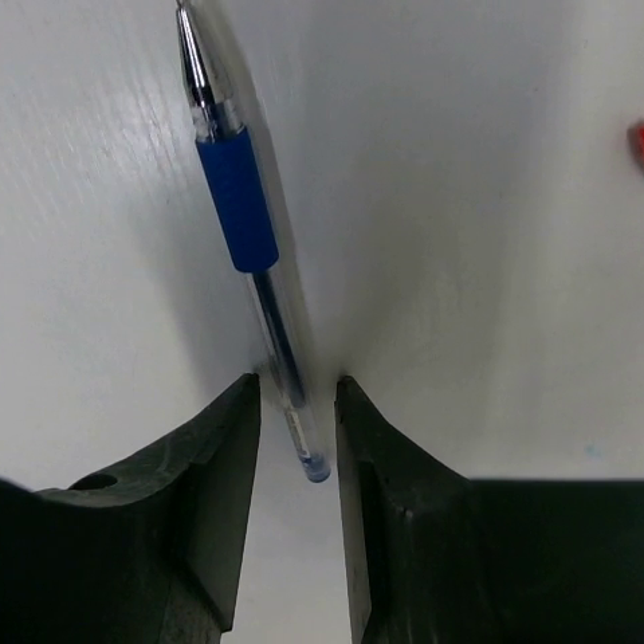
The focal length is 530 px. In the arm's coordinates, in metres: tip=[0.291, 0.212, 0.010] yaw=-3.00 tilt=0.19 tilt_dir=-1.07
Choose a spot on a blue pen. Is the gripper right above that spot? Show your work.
Blue pen: at (235, 201)
Going straight down, the gripper lands at: (295, 385)
Gap right in the picture: about -0.010 m
Gap up in the picture: about 0.061 m
Picture right, in the arm's axes = (cos(yaw), sin(yaw)) = (cos(-3.00), sin(-3.00)) = (-0.990, -0.141)
Picture up, in the arm's axes = (-sin(yaw), cos(yaw)) = (0.141, -0.990)
Move = gap right * picture right + gap up * picture up = -0.010 * (-0.990, -0.141) + 0.061 * (0.141, -0.990) = (0.019, -0.059) m
Goal = tip + move = (0.291, 0.212) + (0.019, -0.059) = (0.310, 0.153) m
Length of the move = sqrt(0.019^2 + (-0.059)^2) = 0.062 m
Lined up (within 0.02 m)? 0.062 >= 0.02, so no
